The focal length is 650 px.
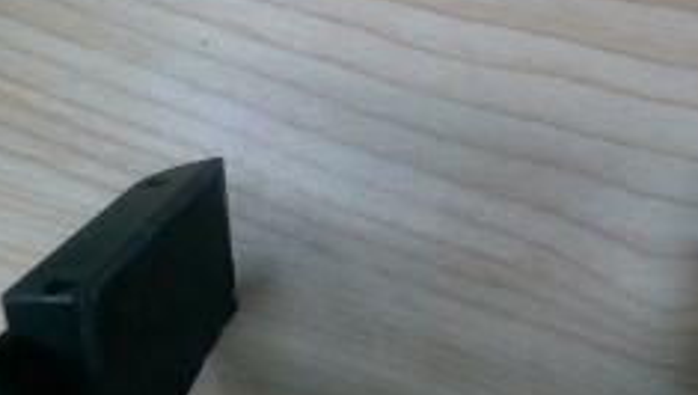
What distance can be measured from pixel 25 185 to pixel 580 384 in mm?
97

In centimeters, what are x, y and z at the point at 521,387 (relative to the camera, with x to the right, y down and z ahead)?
(2.5, 2.8, 9.3)

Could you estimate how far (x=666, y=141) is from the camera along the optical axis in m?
0.108

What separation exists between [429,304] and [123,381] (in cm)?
4.8

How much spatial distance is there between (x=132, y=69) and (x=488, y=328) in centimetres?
8.1

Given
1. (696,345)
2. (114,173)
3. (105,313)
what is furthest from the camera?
(114,173)

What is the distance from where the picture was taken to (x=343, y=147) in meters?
0.114

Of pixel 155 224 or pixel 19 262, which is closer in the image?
pixel 155 224

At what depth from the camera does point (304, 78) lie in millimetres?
121

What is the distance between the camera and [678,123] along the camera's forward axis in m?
0.109

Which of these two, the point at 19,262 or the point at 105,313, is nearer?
the point at 105,313

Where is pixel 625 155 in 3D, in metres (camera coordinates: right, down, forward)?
(0.048, -0.007, 0.107)

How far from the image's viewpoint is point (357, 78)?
4.72 inches

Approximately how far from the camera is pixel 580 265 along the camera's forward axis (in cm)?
10.0

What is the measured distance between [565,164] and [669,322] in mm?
30

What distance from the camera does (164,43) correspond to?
0.128 m

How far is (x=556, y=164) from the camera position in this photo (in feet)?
0.354

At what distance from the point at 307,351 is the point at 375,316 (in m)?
0.011

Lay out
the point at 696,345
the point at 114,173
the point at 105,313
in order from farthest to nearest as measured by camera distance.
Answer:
1. the point at 114,173
2. the point at 696,345
3. the point at 105,313

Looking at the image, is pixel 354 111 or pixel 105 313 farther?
pixel 354 111

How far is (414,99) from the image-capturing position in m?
0.117

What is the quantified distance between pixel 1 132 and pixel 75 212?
0.93 inches

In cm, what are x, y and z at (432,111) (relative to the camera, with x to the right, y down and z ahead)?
(1.5, -1.6, 11.5)
